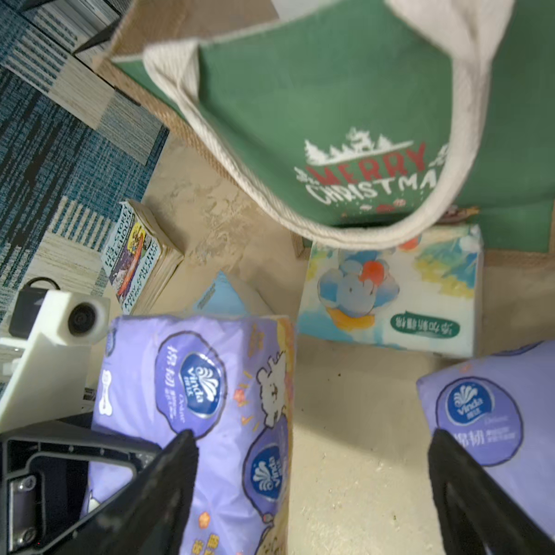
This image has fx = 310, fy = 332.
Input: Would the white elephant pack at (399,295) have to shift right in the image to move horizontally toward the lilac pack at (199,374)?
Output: No
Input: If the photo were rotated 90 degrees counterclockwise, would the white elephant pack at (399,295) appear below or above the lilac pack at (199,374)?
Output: Above
